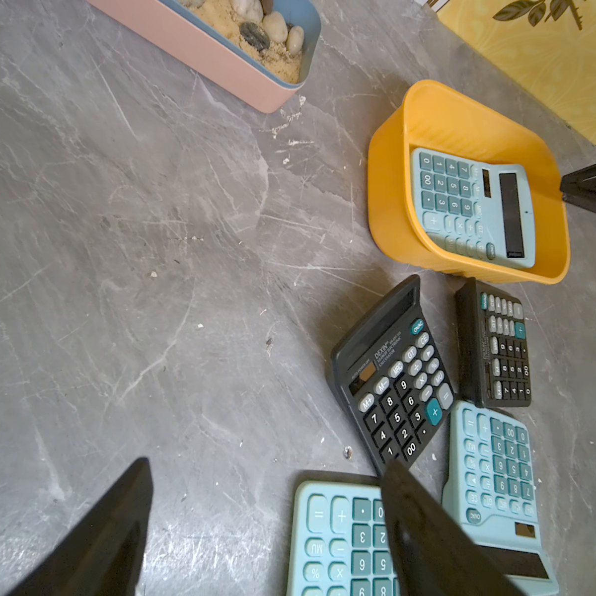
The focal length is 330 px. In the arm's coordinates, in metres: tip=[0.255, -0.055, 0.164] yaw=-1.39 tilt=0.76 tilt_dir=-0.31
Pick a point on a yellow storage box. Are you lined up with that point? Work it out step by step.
Yellow storage box: pixel (439, 120)
Where the gripper would land if it went straight down: (170, 403)
Gap right in the image ≈ 0.265 m
Gap up in the image ≈ 0.265 m
Image right, in the arm's axes = (cos(yaw), sin(yaw)) = (cos(-1.39), sin(-1.39)) = (0.180, -0.984)
Image up, in the arm's axes = (-sin(yaw), cos(yaw)) = (0.984, 0.180)
Move = gap right × image right + gap up × image up = 0.265 × (0.180, -0.984) + 0.265 × (0.984, 0.180) = (0.308, -0.213) m
Target = tip + move = (0.255, -0.055) + (0.308, -0.213) = (0.563, -0.268) m
Length of the move = √(0.308² + (-0.213)²) = 0.374 m
Lined up (within 0.02 m)? 0.374 ≥ 0.02, so no
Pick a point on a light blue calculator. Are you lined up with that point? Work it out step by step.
Light blue calculator: pixel (473, 197)
Where the gripper would land if it went straight down: (170, 403)
Gap right in the image ≈ 0.322 m
Gap up in the image ≈ 0.196 m
Image right, in the arm's axes = (cos(yaw), sin(yaw)) = (cos(-1.39), sin(-1.39)) = (0.180, -0.984)
Image up, in the arm's axes = (-sin(yaw), cos(yaw)) = (0.984, 0.180)
Move = gap right × image right + gap up × image up = 0.322 × (0.180, -0.984) + 0.196 × (0.984, 0.180) = (0.251, -0.282) m
Target = tip + move = (0.255, -0.055) + (0.251, -0.282) = (0.506, -0.337) m
Length of the move = √(0.251² + (-0.282)²) = 0.378 m
Lined up (within 0.02 m)? 0.378 ≥ 0.02, so no
